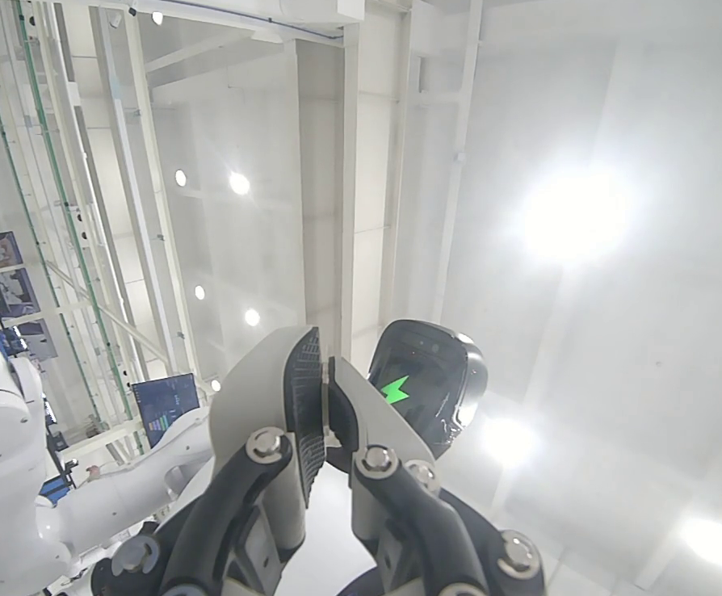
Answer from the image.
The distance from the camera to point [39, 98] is 4.87 meters.
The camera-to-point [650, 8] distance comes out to 2.67 meters.
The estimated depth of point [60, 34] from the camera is 4.47 meters.
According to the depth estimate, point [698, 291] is 2.78 meters from the camera.
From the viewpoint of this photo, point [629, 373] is 3.15 meters away.
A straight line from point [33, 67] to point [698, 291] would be 7.40 meters long.
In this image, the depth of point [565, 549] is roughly 3.78 meters.
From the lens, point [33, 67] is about 4.73 meters away.
